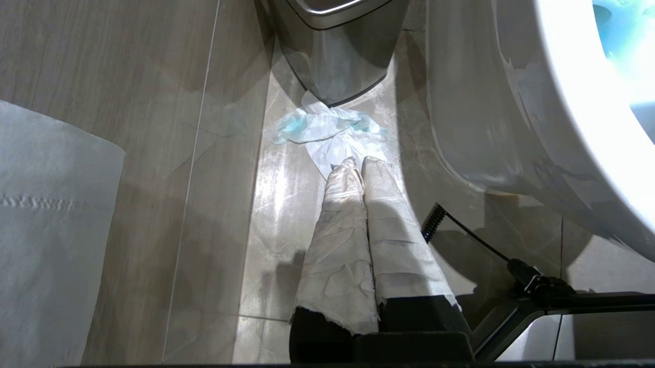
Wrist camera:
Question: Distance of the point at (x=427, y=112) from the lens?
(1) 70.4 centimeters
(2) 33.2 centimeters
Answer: 1

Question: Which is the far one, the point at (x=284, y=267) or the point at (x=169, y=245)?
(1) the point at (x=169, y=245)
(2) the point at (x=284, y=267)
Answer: 2

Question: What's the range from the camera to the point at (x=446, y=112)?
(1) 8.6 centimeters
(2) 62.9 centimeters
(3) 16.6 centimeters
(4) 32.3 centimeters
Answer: 2

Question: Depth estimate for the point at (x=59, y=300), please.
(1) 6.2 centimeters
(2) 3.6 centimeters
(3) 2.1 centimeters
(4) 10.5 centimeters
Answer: 4

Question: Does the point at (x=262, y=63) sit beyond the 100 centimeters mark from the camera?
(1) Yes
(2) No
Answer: 2

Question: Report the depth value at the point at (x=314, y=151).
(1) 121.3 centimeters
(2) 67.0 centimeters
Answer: 2

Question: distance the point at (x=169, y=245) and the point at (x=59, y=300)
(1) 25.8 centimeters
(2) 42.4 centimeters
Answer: 1

